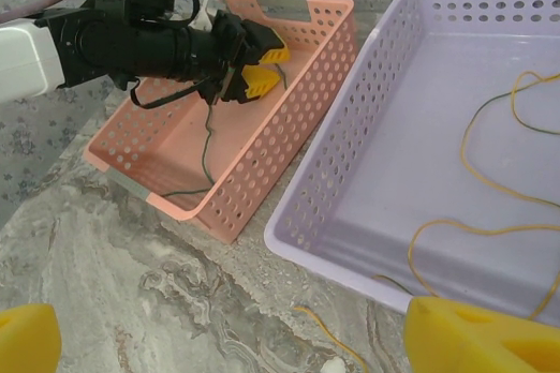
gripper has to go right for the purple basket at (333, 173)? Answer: yes
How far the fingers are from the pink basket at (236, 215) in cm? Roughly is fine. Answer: 32cm
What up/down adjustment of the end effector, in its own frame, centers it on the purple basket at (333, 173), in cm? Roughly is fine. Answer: down 10cm
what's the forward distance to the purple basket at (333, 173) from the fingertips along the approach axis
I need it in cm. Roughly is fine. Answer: 27cm
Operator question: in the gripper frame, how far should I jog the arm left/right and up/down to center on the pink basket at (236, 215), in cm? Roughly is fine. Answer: right 1cm, down 15cm
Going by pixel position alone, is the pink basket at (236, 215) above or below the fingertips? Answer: above
